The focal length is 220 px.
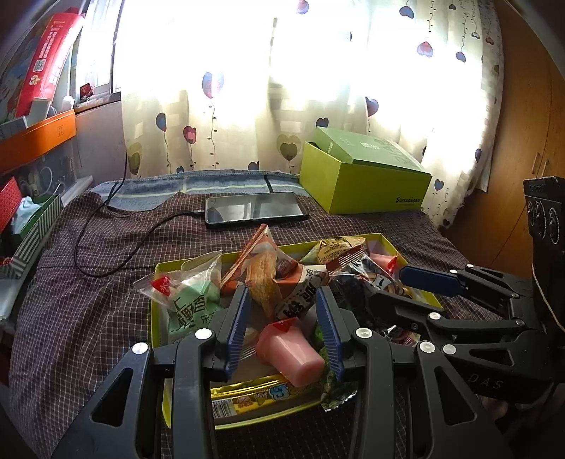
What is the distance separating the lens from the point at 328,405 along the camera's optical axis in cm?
11.0

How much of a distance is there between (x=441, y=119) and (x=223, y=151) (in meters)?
0.741

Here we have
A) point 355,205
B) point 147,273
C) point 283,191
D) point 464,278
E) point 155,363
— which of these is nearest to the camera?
point 155,363

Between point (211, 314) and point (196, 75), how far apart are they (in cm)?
48.2

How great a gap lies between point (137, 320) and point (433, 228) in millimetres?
535

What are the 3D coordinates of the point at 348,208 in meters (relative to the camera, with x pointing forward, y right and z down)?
(0.371, 0.119, -0.051)

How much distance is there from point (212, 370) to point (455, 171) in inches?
38.18

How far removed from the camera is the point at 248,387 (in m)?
0.121

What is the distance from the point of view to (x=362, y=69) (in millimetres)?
450

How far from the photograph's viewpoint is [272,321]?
157 mm

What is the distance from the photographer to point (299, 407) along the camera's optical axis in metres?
0.110

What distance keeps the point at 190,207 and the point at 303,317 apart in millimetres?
248

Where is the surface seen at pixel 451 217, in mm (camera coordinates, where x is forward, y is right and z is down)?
(760, 772, -90)

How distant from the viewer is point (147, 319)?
17.1 centimetres

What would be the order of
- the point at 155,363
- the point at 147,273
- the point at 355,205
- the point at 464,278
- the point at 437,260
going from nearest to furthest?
1. the point at 155,363
2. the point at 464,278
3. the point at 147,273
4. the point at 437,260
5. the point at 355,205

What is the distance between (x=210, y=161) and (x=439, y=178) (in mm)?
810

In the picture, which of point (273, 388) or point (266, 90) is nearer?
point (273, 388)

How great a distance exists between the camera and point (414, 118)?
530 mm

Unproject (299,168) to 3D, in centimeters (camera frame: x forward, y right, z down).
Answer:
(59.3, 5.3, -19.3)

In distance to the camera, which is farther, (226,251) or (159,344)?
(226,251)

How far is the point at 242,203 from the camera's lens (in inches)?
13.61

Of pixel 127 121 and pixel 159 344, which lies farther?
pixel 127 121

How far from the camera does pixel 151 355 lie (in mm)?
62
